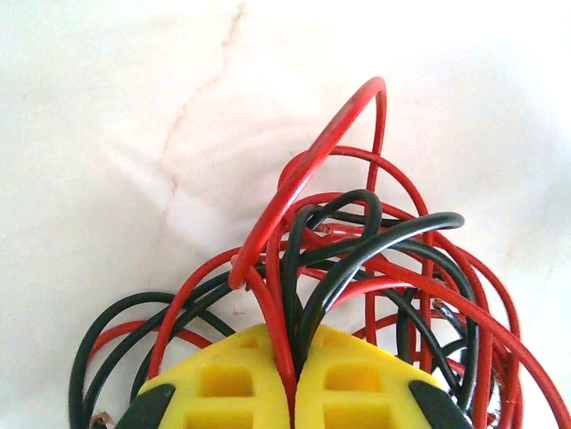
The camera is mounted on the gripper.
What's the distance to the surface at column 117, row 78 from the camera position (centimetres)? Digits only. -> 10.7
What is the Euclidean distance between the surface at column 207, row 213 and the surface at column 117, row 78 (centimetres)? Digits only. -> 5.0
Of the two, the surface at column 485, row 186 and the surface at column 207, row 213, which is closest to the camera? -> surface at column 207, row 213
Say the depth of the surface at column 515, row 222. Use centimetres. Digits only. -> 17.5
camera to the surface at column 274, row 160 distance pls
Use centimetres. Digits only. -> 12.6
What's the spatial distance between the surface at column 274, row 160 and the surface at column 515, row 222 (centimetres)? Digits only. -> 13.1
